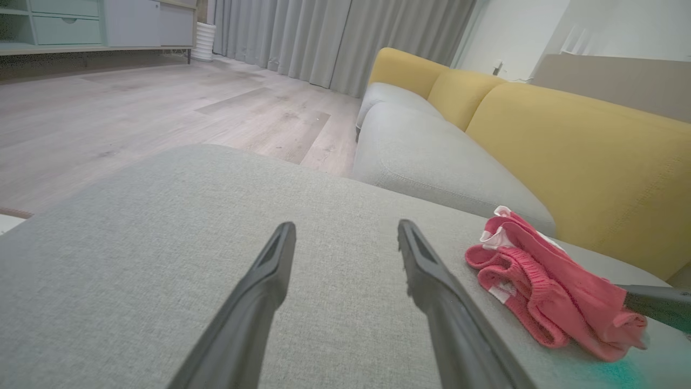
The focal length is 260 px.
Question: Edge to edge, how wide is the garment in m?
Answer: 0.083

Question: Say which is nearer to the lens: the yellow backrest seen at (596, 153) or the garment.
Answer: garment

